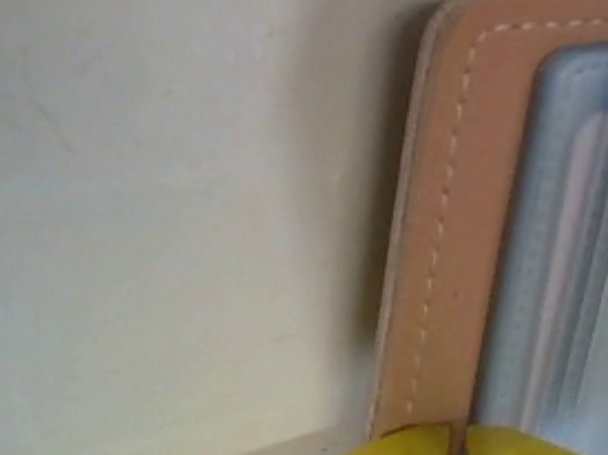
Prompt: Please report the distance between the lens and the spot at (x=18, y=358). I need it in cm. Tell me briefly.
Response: The spot at (x=18, y=358) sits about 7.3 centimetres away.

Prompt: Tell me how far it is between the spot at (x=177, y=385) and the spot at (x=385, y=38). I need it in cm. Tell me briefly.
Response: 3.6 centimetres or so.

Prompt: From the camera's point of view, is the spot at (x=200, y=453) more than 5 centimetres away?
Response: yep

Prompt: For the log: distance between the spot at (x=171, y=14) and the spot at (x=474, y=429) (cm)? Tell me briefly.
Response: I'd say 5.1 centimetres.

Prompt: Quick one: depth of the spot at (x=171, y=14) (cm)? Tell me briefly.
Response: 6.5 centimetres or so.

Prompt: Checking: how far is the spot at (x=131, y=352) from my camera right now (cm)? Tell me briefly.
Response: That's 7.8 centimetres.

